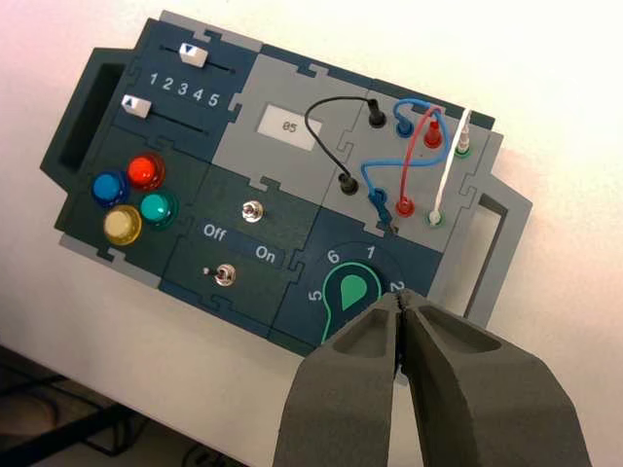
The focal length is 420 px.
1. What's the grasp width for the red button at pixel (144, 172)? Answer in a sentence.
I'd put it at 2.8 cm.
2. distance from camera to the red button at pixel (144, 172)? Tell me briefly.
33.5 cm.
